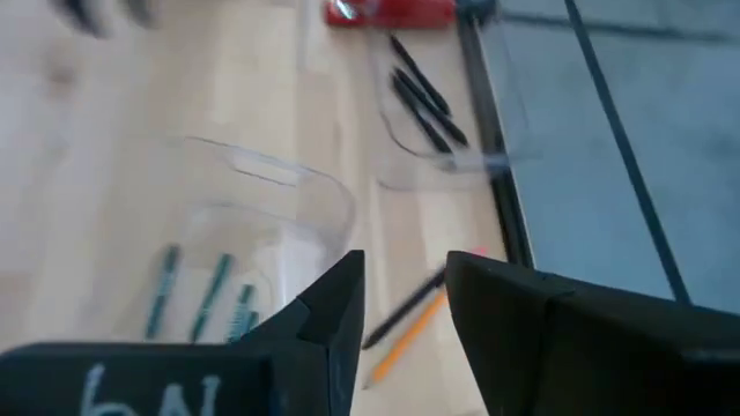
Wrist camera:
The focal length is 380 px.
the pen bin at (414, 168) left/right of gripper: Right.
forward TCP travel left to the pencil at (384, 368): 20.0 cm.
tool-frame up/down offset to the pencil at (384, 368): Down 22.8 cm.
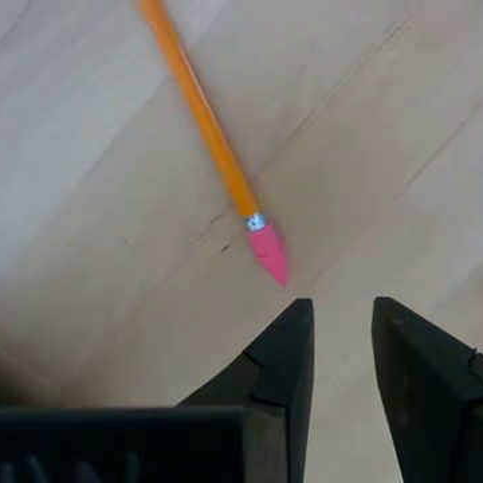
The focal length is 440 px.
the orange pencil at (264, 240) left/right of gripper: Left.
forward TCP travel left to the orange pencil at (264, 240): 6.2 cm.
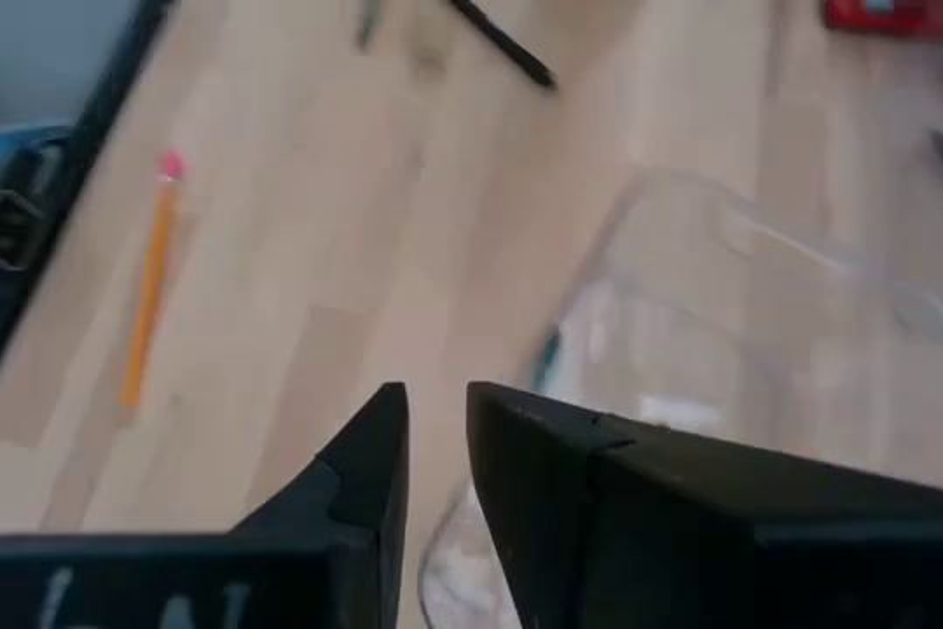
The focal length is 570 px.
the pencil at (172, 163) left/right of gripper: Left.
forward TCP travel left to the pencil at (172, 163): 33.6 cm.
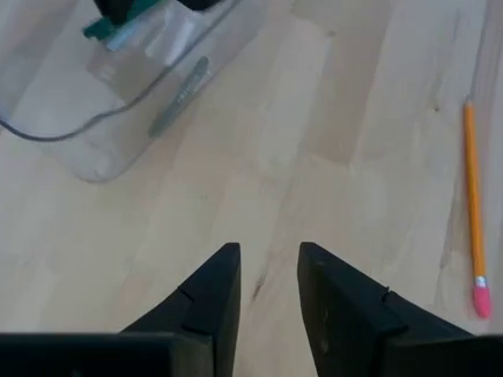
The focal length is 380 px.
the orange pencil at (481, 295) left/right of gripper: Right.
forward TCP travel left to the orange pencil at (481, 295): 15.7 cm.
